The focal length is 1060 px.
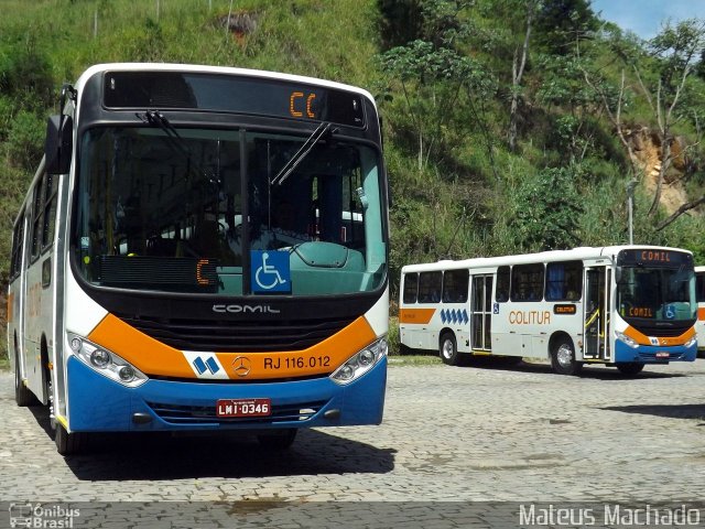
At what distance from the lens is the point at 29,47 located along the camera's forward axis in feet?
152

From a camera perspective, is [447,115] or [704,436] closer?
[704,436]

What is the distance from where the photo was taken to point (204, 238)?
905 centimetres

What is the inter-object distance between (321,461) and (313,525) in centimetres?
346

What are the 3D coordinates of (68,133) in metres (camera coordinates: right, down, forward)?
(-2.44, -1.12, 9.16)

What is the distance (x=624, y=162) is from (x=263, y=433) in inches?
1903

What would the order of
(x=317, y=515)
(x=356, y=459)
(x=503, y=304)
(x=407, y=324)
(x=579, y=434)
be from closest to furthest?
(x=317, y=515) < (x=356, y=459) < (x=579, y=434) < (x=503, y=304) < (x=407, y=324)

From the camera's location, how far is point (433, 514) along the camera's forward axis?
301 inches

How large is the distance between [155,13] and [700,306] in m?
38.3

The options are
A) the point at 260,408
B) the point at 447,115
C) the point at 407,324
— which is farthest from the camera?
the point at 447,115

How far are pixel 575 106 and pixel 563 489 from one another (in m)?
48.3

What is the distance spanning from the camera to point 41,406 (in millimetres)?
16344

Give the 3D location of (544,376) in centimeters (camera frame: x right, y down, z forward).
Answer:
(434, 253, 2403)

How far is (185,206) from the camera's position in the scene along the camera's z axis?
29.7 ft

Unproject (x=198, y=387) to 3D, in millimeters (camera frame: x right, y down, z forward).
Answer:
(-1272, 1017, 8805)

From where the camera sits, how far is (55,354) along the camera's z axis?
9.52 m

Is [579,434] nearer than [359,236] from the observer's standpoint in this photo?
No

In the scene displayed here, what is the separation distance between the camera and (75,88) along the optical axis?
9.45 metres

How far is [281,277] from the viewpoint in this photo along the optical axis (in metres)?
9.15

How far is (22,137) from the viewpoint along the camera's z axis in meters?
41.3

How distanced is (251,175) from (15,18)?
5354cm

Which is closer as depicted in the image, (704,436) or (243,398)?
(243,398)

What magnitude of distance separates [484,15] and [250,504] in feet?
182
